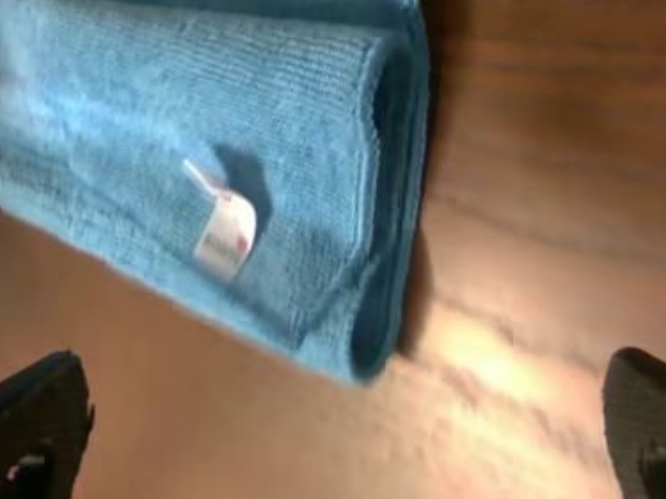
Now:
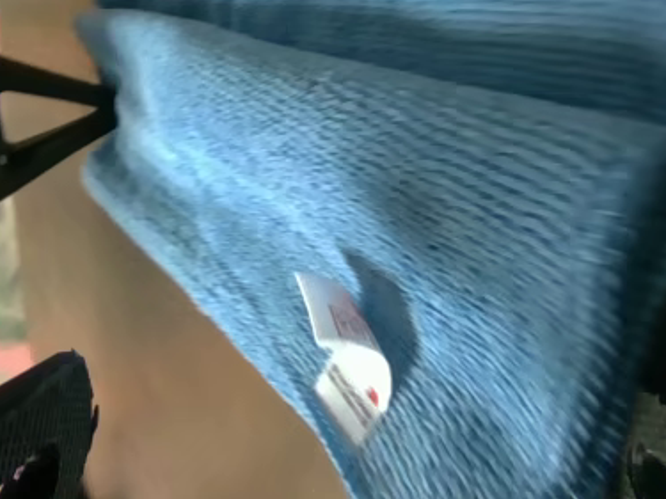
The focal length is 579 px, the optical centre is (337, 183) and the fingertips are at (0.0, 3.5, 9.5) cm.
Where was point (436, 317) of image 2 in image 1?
[282, 170]
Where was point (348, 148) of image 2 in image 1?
[215, 64]
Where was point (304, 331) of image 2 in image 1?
[183, 217]
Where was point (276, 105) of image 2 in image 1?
[156, 43]
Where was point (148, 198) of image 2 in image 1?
[13, 159]
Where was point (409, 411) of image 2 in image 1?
[270, 242]
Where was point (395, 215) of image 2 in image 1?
[250, 104]
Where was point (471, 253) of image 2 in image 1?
[300, 117]
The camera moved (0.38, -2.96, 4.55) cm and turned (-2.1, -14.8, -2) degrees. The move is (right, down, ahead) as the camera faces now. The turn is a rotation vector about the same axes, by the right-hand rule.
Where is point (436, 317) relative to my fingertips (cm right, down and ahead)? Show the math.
Match in image 1: (282, 170)
Lens distortion: small
Without the rotation = (282, 170) rotated by (2.1, 14.8, 2) degrees = (433, 149)
Parallax in y = 149 − 317 = -168 px
Pixels from centre = 149 − 183 = -34 px
Depth = (focal length × move down − pixels from centre × move ahead) ÷ parallax = (579 × (-2.96) − (-34) × 4.55) ÷ (-168) = (-1713.84 − (-154.7)) ÷ (-168) = -1559.14 ÷ (-168) = 9.3 cm
Right of the camera = (x − centre x) × depth ÷ focal length = (436 − 337) × 9.3 ÷ 579 = 1.6 cm
Down from the camera = (y − centre y) × depth ÷ focal length = (317 − 183) × 9.3 ÷ 579 = 2.2 cm
From the fingertips = (right, down, depth) − fingertips = (1.6, 2.2, 9.3) − (0.0, 3.5, 9.5) = (1.6, -1.3, -0.2) cm
Between the fingers? maybe
